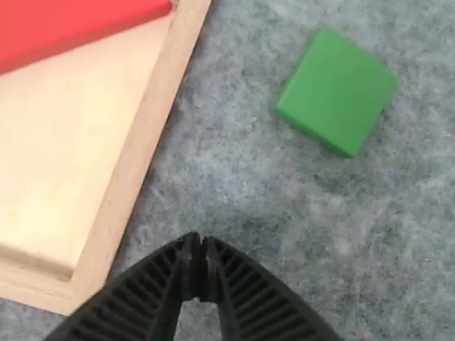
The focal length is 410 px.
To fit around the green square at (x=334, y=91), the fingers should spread 36 mm.
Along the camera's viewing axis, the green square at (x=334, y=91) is 153 mm out.
